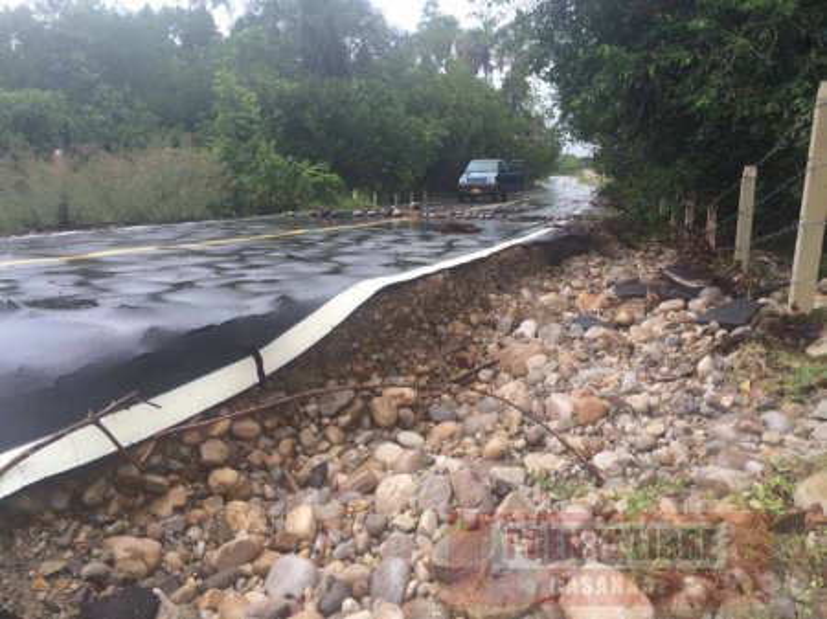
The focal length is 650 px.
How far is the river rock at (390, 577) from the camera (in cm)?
242.2
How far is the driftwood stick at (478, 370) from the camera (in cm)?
445.7
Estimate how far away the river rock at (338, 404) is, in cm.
373.8
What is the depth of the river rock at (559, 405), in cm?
377.7
